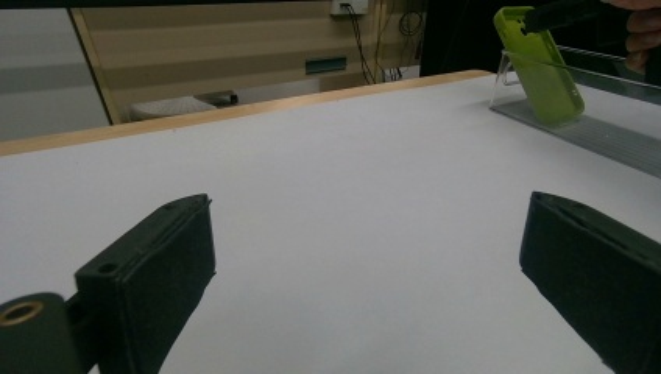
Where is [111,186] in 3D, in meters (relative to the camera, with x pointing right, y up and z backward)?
(-0.180, 0.000, -0.277)

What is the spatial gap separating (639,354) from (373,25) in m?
1.712

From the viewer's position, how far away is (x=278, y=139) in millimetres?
358

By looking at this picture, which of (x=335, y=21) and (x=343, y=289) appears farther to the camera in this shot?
(x=335, y=21)

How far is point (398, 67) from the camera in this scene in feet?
5.796

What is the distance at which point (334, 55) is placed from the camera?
1566 mm

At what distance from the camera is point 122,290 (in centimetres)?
5.7

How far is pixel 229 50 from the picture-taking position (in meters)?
1.347

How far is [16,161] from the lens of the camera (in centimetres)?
30.9

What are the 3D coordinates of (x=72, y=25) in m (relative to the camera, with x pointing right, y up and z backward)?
(-0.819, 0.512, -1.068)

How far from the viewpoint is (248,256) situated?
213 millimetres

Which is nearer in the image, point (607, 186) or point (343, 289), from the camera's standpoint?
point (343, 289)

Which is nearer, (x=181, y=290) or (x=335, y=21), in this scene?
(x=181, y=290)

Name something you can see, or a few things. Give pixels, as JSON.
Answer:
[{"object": "clear acrylic stand", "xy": [576, 130]}]

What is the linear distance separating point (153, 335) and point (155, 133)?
1.142 feet

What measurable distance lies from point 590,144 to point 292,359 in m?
0.368

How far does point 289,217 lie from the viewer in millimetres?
247

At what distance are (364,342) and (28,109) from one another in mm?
1428
